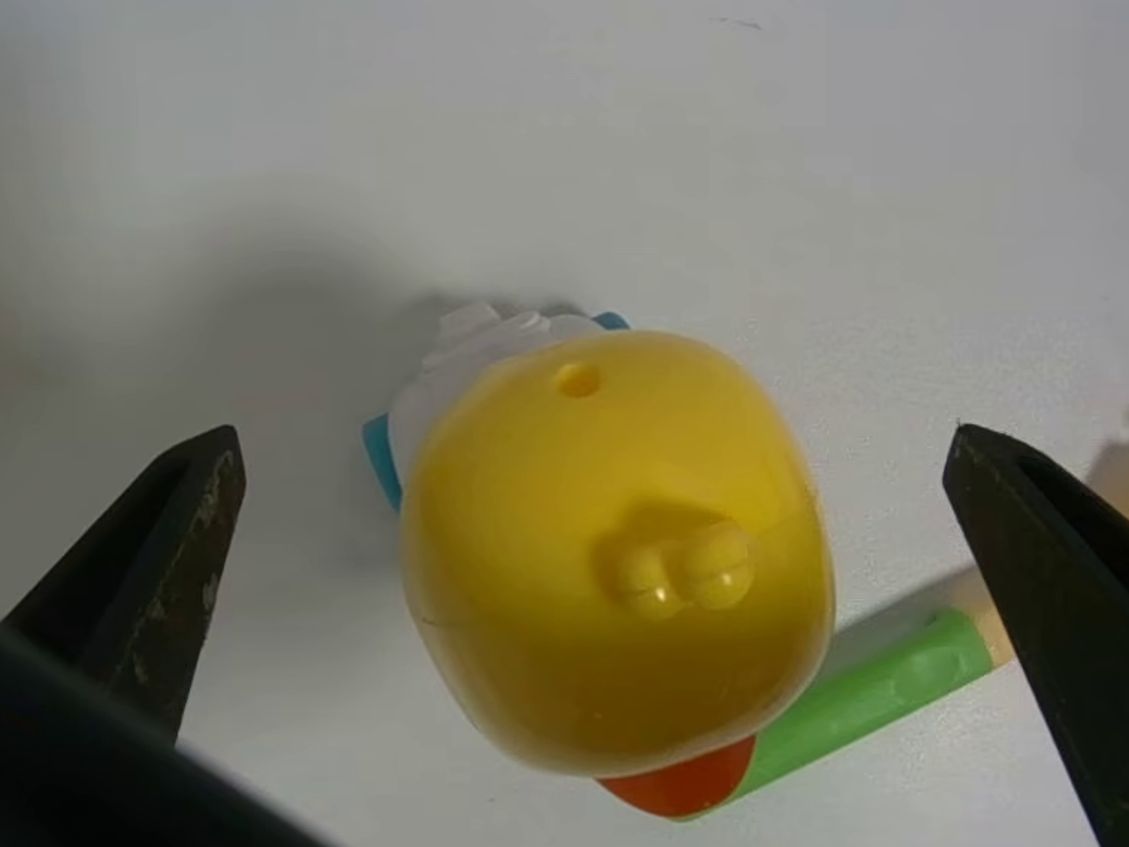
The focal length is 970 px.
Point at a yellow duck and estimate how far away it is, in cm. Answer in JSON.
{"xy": [620, 586], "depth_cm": 8.9}
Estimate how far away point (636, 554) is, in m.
0.088
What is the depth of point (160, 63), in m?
0.208
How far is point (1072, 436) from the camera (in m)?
0.220
